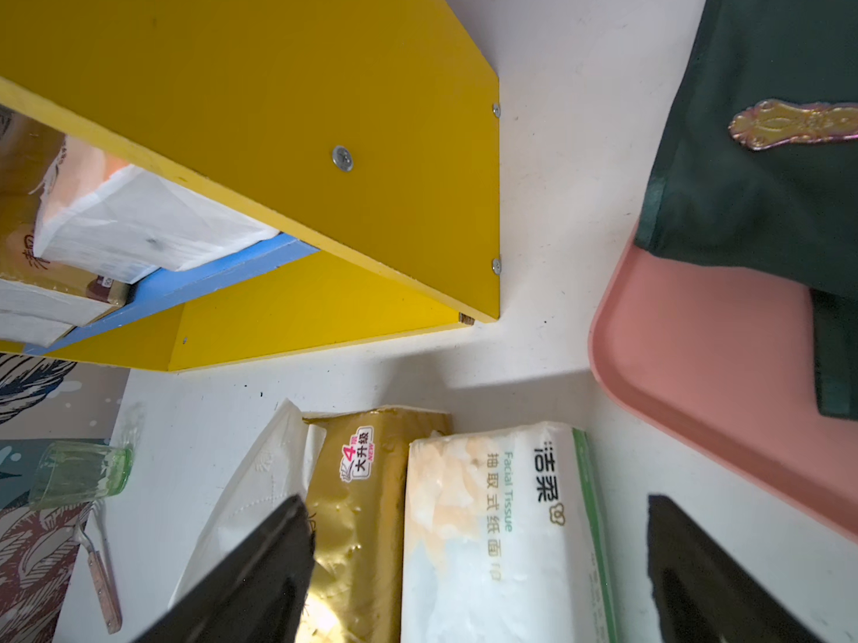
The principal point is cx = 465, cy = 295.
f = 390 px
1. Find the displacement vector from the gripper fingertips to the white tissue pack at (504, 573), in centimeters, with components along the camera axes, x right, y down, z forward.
(1.3, 5.8, 6.6)
